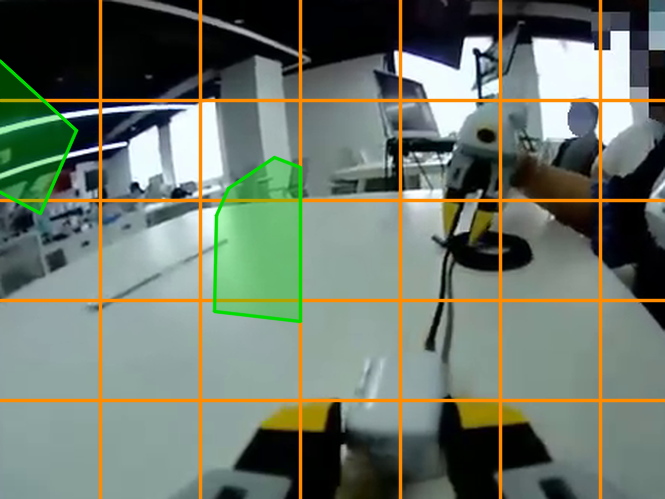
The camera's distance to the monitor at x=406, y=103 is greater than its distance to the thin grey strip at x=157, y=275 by 518 millimeters.
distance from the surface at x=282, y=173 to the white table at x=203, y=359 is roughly 4659 millimeters
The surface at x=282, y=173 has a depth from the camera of 4645 millimeters.
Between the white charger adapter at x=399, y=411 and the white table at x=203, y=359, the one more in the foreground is the white charger adapter.
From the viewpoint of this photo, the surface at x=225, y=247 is 527 millimeters away.
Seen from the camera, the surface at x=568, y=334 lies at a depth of 152 millimeters.
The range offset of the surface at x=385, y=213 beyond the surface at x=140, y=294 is 232 millimeters.
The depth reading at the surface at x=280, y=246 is 477 millimeters.
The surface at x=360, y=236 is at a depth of 453 millimeters.
